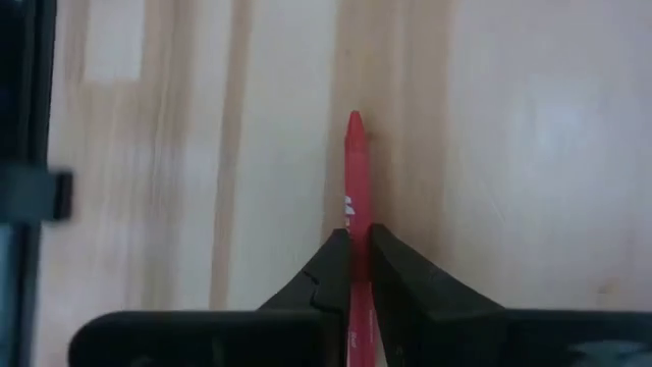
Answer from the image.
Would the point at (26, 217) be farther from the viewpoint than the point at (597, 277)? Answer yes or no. yes
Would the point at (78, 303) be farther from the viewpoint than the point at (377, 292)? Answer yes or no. yes
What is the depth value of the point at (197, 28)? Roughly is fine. Its depth is about 108 millimetres.
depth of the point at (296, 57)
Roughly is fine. Approximately 99 millimetres.
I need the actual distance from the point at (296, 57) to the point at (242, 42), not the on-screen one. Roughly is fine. Roughly 19 millimetres.
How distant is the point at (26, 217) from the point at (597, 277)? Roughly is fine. Around 190 millimetres.
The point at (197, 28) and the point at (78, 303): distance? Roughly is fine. ~109 millimetres
